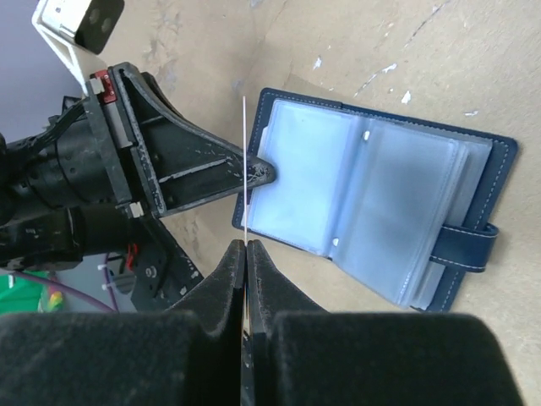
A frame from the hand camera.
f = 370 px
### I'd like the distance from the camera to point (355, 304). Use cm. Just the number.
24.8

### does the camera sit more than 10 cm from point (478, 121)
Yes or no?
yes

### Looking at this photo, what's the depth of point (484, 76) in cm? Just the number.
19.1

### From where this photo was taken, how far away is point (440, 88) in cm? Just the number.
20.5

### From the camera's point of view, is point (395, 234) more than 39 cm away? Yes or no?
no

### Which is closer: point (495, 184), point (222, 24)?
point (495, 184)

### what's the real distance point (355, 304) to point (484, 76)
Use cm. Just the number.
15.2

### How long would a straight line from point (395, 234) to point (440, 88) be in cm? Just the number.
8.3

